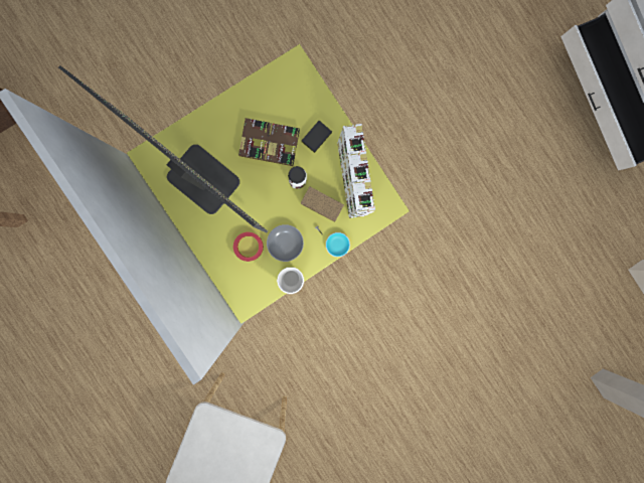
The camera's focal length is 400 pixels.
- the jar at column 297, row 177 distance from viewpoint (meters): 1.32
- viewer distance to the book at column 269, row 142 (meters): 1.41
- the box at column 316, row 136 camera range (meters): 1.42
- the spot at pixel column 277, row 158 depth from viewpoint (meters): 1.41
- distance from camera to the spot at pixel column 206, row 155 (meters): 1.41
